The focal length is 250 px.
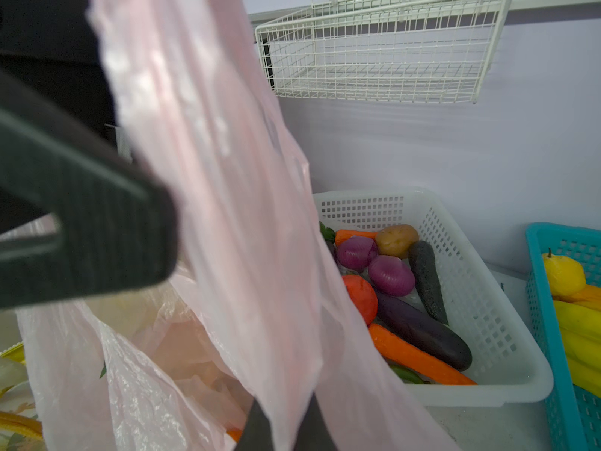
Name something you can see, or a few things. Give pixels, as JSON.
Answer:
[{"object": "plastic strip", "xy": [237, 234]}]

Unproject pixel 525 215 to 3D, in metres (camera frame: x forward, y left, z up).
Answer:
(0.452, -0.373, 0.016)

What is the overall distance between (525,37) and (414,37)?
0.128m

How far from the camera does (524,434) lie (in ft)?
1.060

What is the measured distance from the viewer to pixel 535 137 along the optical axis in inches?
15.22

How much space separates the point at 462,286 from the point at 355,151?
302 millimetres

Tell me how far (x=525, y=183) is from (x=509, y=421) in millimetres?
316

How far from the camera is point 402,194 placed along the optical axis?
518mm

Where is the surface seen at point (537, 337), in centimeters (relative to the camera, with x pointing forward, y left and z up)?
(36.0, -30.8, -13.6)

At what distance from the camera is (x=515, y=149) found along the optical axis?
1.335ft

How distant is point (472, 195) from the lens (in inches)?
18.72

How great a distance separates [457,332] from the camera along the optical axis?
0.393 metres

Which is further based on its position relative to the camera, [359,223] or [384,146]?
[359,223]

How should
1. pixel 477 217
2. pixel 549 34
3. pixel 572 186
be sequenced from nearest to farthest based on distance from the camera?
pixel 549 34, pixel 572 186, pixel 477 217

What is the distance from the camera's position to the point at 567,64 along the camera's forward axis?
33.1cm

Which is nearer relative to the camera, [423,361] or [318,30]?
[423,361]

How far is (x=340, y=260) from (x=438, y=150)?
0.821ft

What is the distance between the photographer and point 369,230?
21.82 inches
